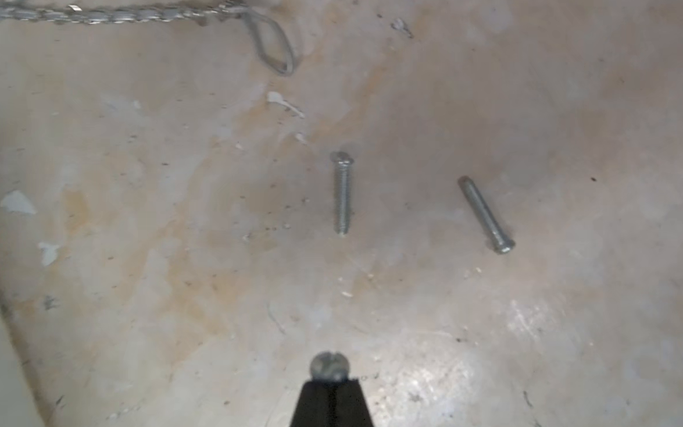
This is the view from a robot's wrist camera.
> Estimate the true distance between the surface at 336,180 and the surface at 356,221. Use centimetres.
Measured point to point, the surface at 336,180 and the surface at 356,221 are 2.0 cm apart.
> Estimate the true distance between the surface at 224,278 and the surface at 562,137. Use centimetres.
Measured point to point, the surface at 224,278 and the surface at 562,137 are 16.6 cm apart.
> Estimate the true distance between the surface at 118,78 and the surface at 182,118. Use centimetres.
Measured point to point, the surface at 118,78 and the surface at 182,118 are 3.9 cm apart.
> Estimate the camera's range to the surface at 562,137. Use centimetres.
The distance from the camera to the surface at 562,137 is 17.8 cm.
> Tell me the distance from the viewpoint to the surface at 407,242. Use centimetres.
The distance between the lens and the surface at 407,242 is 18.3 cm.
